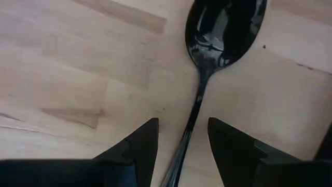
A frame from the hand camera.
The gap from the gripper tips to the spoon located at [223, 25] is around six centimetres.
